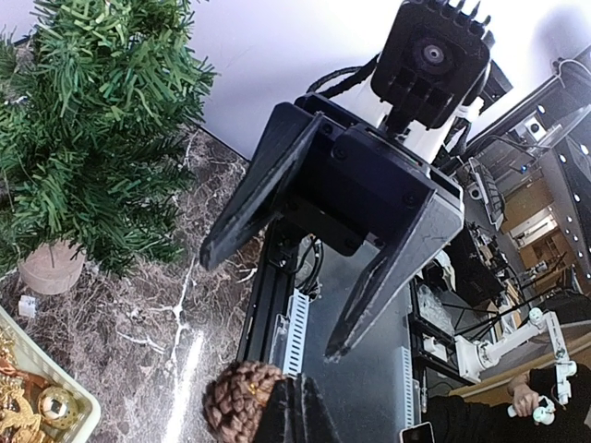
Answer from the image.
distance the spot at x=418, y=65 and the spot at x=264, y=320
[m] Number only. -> 0.491
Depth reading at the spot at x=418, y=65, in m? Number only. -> 0.098
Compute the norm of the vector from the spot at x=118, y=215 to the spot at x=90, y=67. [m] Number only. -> 0.089
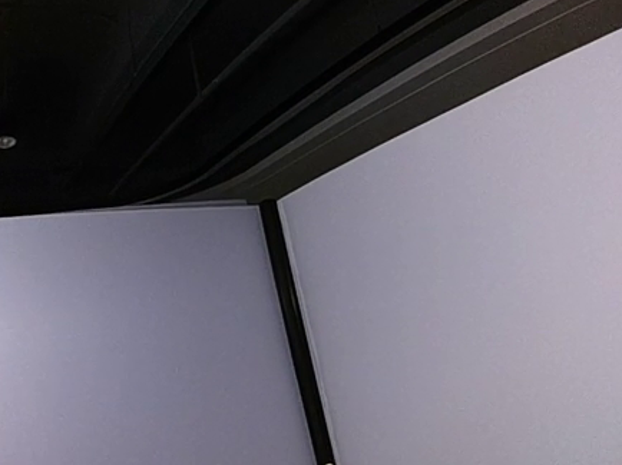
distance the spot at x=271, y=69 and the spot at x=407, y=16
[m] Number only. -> 1.244
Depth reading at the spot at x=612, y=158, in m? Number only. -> 0.555
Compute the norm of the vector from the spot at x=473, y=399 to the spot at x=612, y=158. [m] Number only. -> 0.430
